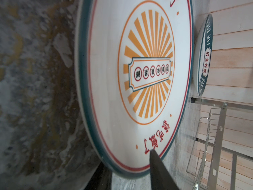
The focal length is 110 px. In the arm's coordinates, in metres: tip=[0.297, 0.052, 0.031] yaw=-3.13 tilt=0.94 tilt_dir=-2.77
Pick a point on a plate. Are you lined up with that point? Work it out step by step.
Plate: at (129, 74)
Where the gripper would land, going straight down: (126, 152)
Error right in the image ~ 0.013 m
Error up in the image ~ 0.062 m
Image right, in the arm's axes = (cos(yaw), sin(yaw)) = (cos(-3.13), sin(-3.13)) = (-1.000, -0.012)
Image up, in the arm's axes = (-sin(yaw), cos(yaw)) = (0.012, -1.000)
Move = error right * image right + error up * image up = 0.013 * (-1.000, -0.012) + 0.062 * (0.012, -1.000) = (-0.012, -0.062) m
Goal = tip + move = (0.297, 0.052) + (-0.012, -0.062) = (0.285, -0.010) m
Length of the move = sqrt((-0.012)**2 + (-0.062)**2) = 0.063 m
Lined up (within 0.02 m)? 0.063 >= 0.02, so no
